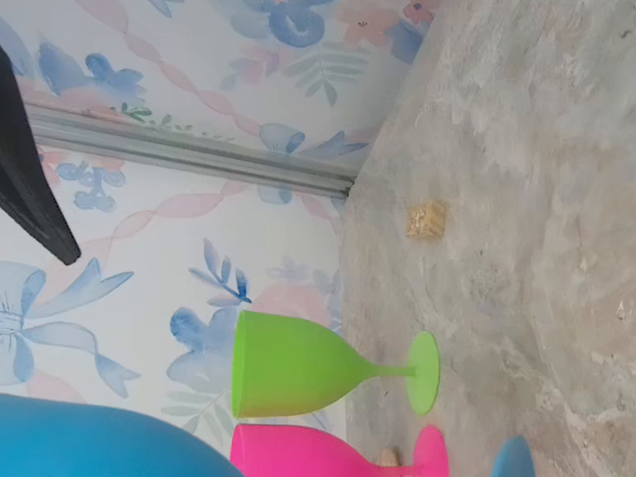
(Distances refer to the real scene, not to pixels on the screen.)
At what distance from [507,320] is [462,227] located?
11.1cm

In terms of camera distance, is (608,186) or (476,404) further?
(476,404)

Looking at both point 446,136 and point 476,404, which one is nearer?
point 476,404

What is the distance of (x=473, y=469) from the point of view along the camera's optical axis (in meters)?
0.401

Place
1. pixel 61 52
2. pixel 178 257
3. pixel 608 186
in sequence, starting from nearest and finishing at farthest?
pixel 608 186
pixel 61 52
pixel 178 257

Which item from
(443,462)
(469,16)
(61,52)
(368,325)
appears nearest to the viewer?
(443,462)

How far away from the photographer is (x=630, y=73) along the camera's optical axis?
0.292 metres

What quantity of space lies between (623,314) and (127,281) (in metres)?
0.668

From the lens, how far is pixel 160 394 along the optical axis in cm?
74.8

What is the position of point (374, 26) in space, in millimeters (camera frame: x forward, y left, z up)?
(707, -76, 229)

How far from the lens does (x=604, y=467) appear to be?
0.264 meters

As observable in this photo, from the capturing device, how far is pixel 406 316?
575 mm

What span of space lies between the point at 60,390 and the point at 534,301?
1.938 feet

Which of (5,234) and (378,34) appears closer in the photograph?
(378,34)

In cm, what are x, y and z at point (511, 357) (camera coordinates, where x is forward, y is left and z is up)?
(37.1, -13.7, -7.8)

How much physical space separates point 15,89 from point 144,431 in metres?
0.183

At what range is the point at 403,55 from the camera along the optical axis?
74.0cm

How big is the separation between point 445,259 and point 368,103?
36.6 centimetres

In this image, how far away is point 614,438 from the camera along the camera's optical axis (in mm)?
260

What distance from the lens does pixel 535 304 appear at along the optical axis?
35.2cm

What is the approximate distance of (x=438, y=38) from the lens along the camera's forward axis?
571 millimetres

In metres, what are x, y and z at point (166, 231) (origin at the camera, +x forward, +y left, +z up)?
(0.853, 0.192, 0.001)

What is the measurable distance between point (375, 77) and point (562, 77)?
1.428 feet
